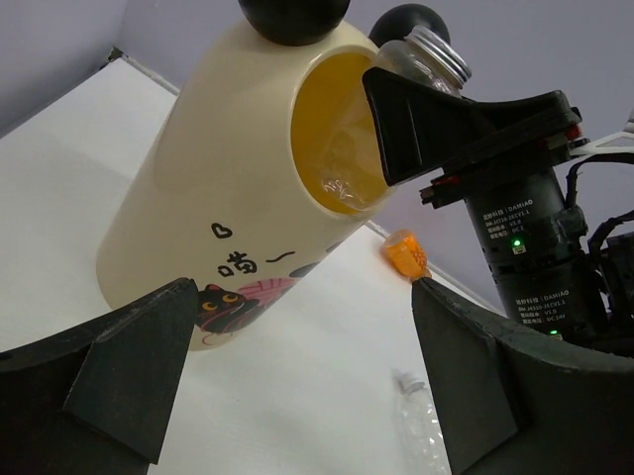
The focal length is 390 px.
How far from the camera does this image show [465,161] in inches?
8.59

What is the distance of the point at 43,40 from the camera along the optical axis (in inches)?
18.02

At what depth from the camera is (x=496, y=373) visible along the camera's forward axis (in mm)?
81

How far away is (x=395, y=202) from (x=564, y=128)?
0.650m

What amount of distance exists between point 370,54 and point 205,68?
12.1 centimetres

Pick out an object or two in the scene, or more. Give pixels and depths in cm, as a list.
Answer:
- orange bottle (406, 254): 77.1 cm

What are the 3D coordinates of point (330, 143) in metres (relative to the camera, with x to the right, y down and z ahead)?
(0.010, -0.093, 0.362)

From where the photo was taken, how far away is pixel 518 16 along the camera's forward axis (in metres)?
0.574

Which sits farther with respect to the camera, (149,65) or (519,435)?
(149,65)

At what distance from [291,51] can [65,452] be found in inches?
9.44

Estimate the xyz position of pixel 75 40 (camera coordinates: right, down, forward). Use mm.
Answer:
(-338, -283, 532)

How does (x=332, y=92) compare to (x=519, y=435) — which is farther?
(x=332, y=92)

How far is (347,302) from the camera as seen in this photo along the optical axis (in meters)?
0.644

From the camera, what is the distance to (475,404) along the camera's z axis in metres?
0.092

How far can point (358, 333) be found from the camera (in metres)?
0.617

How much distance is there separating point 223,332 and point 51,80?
427 millimetres

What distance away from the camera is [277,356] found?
500 millimetres

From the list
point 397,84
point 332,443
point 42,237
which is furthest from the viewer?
point 332,443
